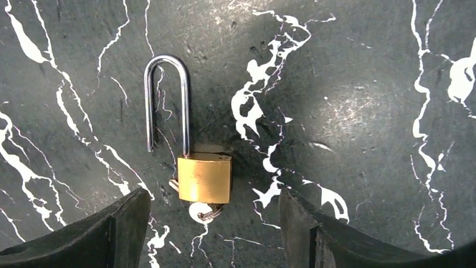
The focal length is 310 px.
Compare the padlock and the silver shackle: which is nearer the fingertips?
padlock
